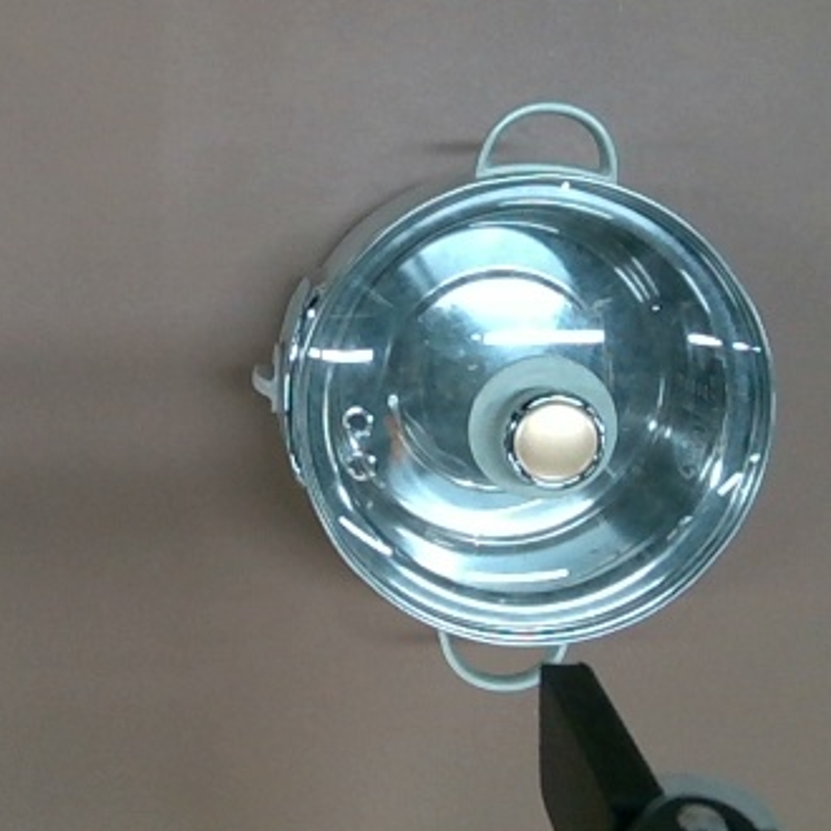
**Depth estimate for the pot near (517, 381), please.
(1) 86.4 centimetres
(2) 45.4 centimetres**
2

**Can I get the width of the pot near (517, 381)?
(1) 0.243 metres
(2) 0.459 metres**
1

